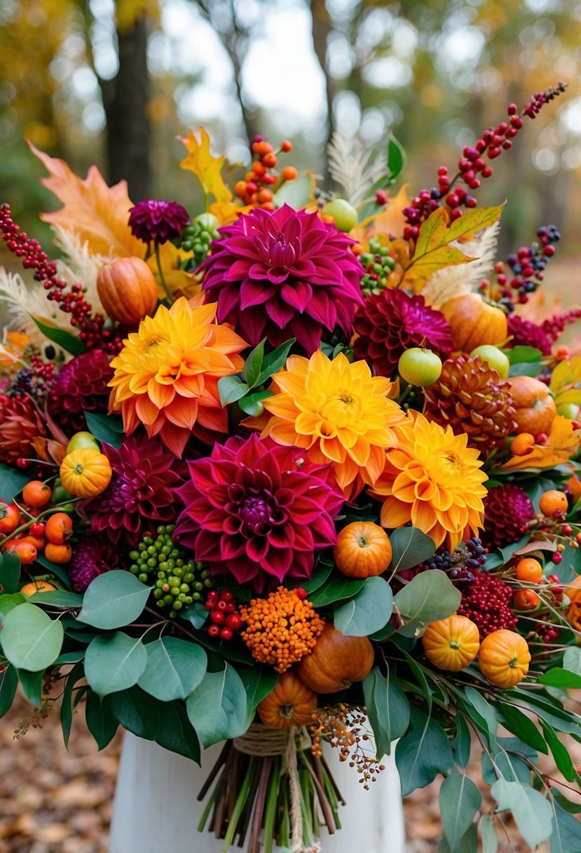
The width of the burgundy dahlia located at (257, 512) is 11.1 cm.
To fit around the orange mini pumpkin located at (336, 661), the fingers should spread 5.8 cm.
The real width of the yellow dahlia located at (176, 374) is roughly 11.1 cm.
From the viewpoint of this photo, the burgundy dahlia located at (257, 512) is 72.5 cm away.
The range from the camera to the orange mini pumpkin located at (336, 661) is 71.6 cm.
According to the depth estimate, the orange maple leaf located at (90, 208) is 96.3 cm from the camera.
